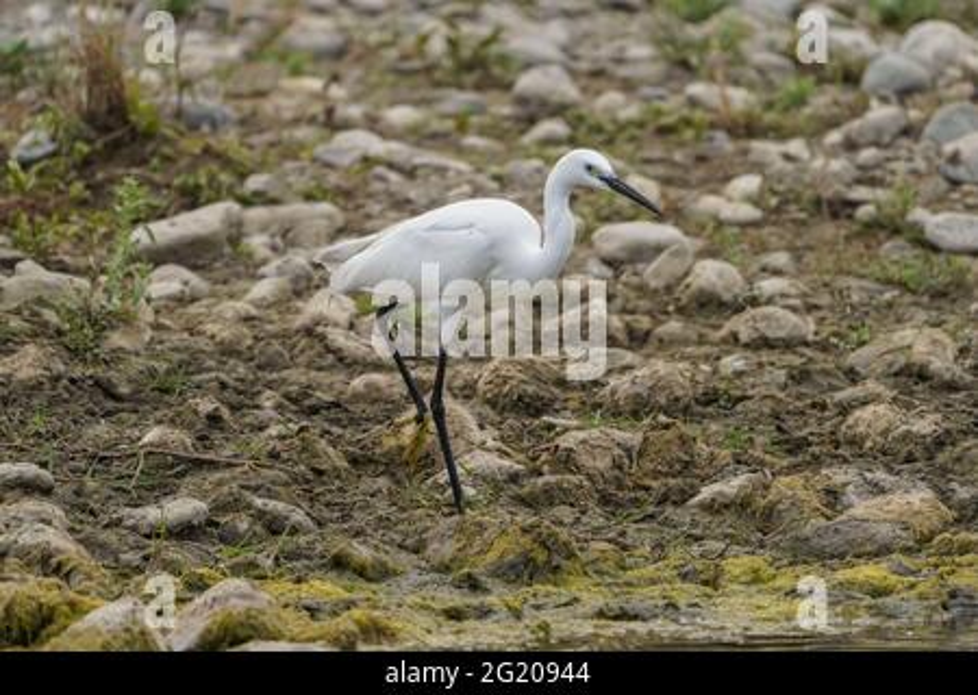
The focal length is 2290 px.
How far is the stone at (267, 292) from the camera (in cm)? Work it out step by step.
Edges: (242, 300), (291, 283)
Real size ≈ 27.8 cm
Size in pixels = √((291 − 242)² + (300 − 283)²) = 52 px
Depth = focal length × real size / size in pixels = 2290 × 27.8 / 52 = 1224.3 cm
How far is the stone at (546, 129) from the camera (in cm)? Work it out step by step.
Edges: (521, 136), (571, 134)
Real size ≈ 33.4 cm
Size in pixels = √((571 − 521)² + (136 − 134)²) = 50 px
Depth = focal length × real size / size in pixels = 2290 × 33.4 / 50 = 1529.7 cm
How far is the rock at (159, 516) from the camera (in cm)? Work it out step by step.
Edges: (121, 525), (209, 508)
Real size ≈ 35.8 cm
Size in pixels = √((209 − 121)² + (525 − 508)²) = 90 px
Depth = focal length × real size / size in pixels = 2290 × 35.8 / 90 = 910.9 cm
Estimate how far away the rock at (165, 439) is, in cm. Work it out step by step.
Edges: (138, 441), (193, 446)
Real size ≈ 24.0 cm
Size in pixels = √((193 − 138)² + (446 − 441)²) = 55 px
Depth = focal length × real size / size in pixels = 2290 × 24.0 / 55 = 999.3 cm
